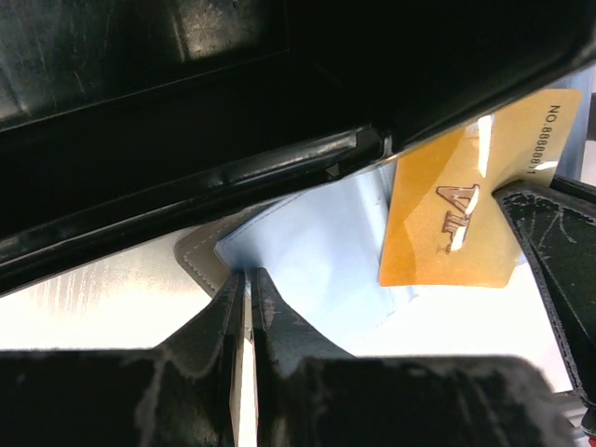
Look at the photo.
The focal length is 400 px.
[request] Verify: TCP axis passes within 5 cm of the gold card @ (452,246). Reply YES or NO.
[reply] NO
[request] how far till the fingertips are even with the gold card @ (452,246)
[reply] about 0.3 in
